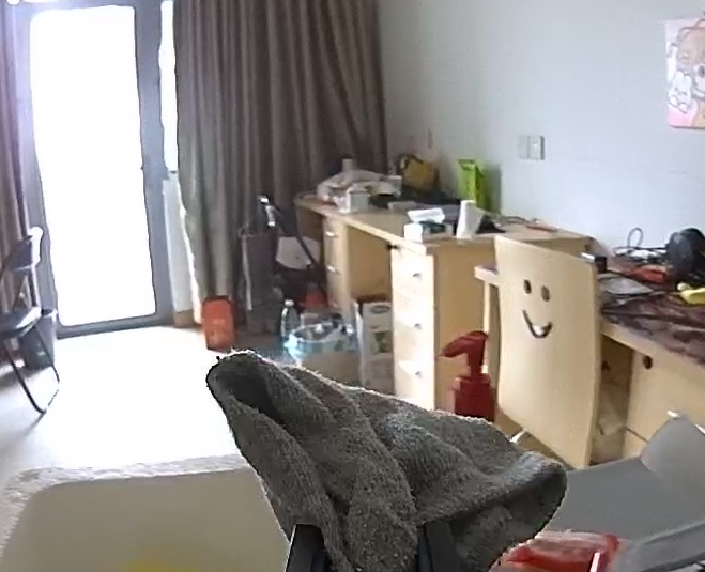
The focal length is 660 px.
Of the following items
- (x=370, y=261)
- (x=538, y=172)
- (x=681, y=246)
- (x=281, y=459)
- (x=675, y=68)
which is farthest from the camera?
(x=370, y=261)

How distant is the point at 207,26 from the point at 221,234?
3.940 feet

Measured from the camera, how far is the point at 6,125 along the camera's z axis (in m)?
3.195

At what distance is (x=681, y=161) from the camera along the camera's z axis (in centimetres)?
157.6

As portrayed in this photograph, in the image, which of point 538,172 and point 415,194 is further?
point 415,194

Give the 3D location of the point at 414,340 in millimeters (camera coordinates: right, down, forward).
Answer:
(197, 172, 2082)

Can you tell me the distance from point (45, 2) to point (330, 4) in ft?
5.433

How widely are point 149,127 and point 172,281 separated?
916mm

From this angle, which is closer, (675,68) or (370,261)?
(675,68)

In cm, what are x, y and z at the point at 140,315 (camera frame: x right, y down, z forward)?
(-125.3, 15.7, 377.0)

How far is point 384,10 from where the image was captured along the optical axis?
11.690ft

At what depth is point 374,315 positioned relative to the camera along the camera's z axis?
8.624 feet

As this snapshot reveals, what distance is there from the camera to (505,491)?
0.127m

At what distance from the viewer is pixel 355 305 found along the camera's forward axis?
272.3cm

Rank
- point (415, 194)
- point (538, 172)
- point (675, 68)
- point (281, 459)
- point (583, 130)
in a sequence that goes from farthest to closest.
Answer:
point (415, 194)
point (538, 172)
point (583, 130)
point (675, 68)
point (281, 459)

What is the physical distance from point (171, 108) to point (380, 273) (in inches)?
69.23

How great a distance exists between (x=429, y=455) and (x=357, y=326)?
8.472 ft

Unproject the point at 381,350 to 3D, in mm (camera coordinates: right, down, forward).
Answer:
(116, 258, 2644)

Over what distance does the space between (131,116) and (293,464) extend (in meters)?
3.813

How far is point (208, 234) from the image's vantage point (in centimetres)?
363.7

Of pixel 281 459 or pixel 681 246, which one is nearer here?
pixel 281 459

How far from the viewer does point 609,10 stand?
1773 millimetres

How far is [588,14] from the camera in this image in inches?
73.81
